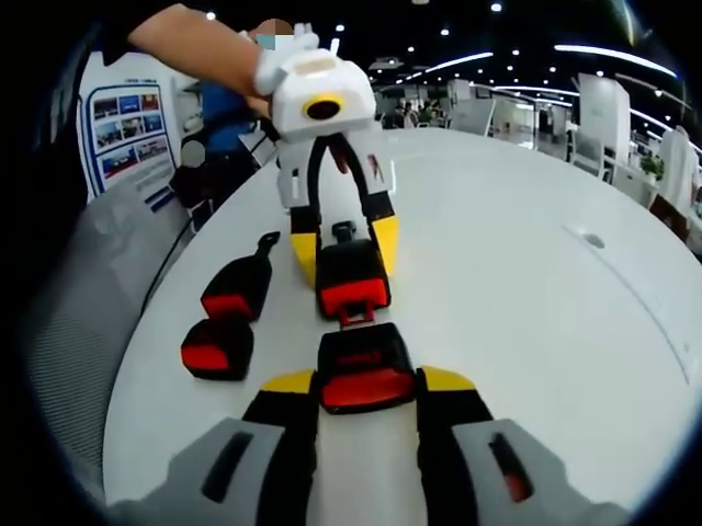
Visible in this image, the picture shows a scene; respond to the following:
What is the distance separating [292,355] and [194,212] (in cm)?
193.2

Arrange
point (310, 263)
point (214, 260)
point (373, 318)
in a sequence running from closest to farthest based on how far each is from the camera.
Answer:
1. point (373, 318)
2. point (310, 263)
3. point (214, 260)

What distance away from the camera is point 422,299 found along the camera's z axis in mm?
172

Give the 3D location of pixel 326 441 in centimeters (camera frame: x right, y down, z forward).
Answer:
(-1.8, 9.3, 9.8)

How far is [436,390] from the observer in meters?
0.08

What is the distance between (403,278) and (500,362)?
0.10 metres

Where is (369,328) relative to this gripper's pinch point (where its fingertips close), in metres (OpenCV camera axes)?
(0.001, -0.027, 0.005)

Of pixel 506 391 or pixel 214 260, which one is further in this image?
pixel 214 260

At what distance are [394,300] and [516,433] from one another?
135 mm

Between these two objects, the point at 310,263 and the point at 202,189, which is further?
the point at 202,189

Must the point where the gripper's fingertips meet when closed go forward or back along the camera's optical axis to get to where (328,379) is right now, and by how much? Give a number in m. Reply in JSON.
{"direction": "back", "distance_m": 0.024}

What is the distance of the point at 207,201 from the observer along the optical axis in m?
1.47

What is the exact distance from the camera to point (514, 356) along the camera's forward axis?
11.8cm

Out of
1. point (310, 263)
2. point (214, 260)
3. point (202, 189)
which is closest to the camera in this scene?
point (310, 263)

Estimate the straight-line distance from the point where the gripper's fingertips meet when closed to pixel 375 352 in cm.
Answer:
2.4

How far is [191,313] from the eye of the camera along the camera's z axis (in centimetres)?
19.1

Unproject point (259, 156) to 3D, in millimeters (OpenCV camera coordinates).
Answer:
(-495, -553, 967)

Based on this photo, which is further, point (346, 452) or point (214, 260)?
point (214, 260)

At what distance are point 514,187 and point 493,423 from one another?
1.411 feet

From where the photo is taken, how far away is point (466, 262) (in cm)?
19.9

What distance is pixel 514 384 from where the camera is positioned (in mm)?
104

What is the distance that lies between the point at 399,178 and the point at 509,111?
21.204 feet

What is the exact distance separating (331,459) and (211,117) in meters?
1.35

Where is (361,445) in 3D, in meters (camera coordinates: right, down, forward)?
(0.001, 0.093, 0.095)

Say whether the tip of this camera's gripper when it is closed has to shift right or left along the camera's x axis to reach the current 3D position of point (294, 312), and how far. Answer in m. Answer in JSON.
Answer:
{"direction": "left", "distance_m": 0.057}

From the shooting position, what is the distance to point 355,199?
351 mm

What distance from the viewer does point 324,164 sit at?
612mm
